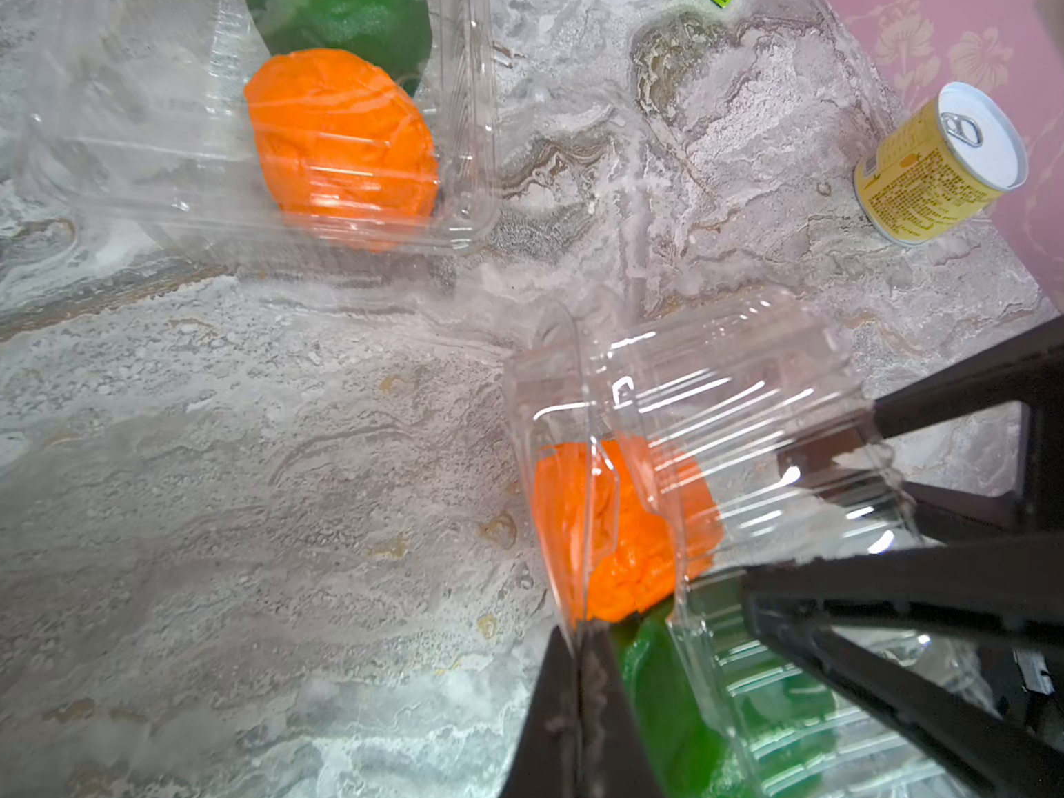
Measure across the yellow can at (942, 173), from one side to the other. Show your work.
Physical span: about 7.2 cm
Edge pixels: (901, 124), (976, 214)
Span in pixels = sqrt((976 - 901)^2 + (214 - 124)^2) = 117 px
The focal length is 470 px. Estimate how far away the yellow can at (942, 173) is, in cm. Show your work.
Distance from the camera = focal length * physical span / span in pixels = 470 * 7.2 / 117 = 28.9 cm
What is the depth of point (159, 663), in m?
0.152
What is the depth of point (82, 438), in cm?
16.1
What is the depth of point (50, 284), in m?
0.169
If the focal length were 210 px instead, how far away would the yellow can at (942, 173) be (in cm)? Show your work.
Distance from the camera = focal length * physical span / span in pixels = 210 * 7.2 / 117 = 12.9 cm
